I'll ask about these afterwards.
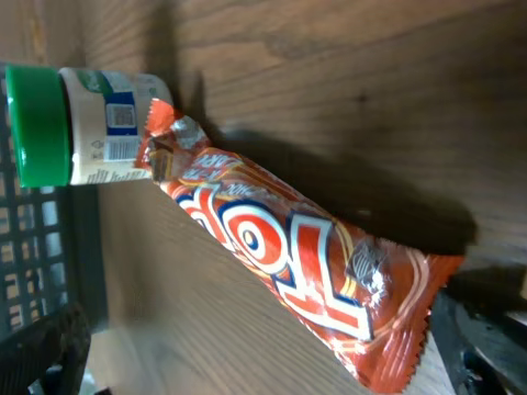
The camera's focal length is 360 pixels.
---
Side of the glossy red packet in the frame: right.
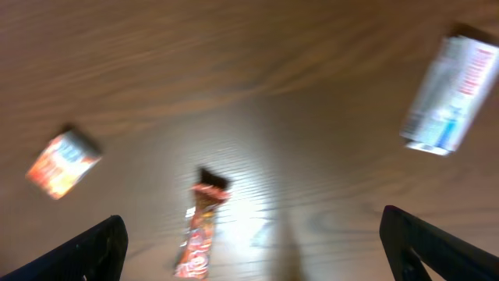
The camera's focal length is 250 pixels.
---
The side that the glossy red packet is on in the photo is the left.
